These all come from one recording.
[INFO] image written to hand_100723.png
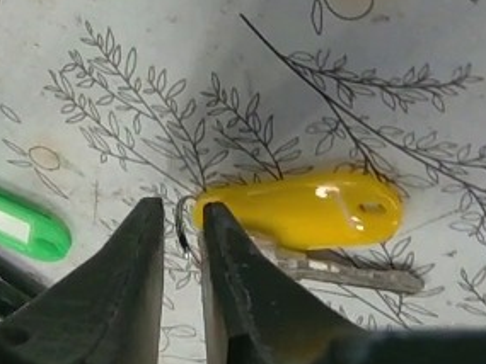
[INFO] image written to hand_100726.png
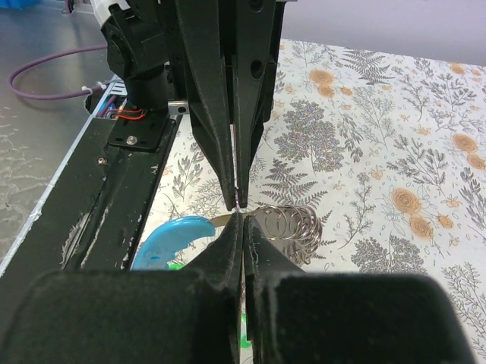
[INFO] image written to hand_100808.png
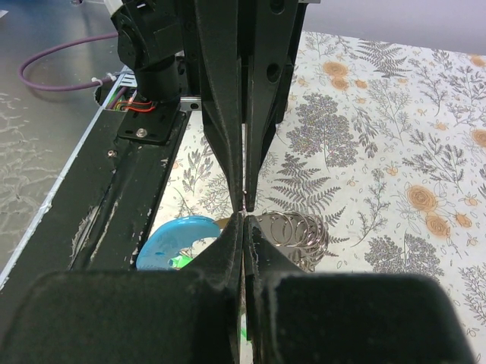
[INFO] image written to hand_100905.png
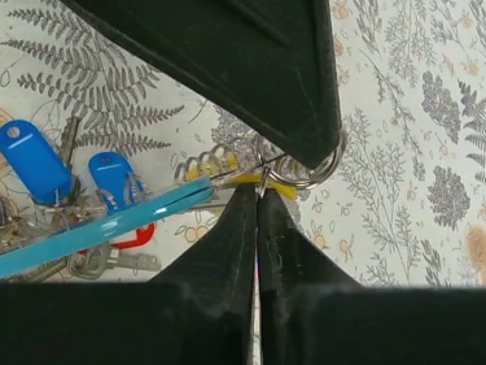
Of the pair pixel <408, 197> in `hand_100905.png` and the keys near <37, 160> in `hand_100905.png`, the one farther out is pixel <408, 197> in `hand_100905.png`.
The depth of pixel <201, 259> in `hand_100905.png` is 3.7 inches.
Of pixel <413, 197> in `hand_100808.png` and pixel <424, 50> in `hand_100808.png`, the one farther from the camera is pixel <424, 50> in `hand_100808.png`.
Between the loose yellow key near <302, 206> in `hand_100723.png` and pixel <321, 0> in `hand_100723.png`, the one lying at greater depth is the loose yellow key near <302, 206> in `hand_100723.png`.
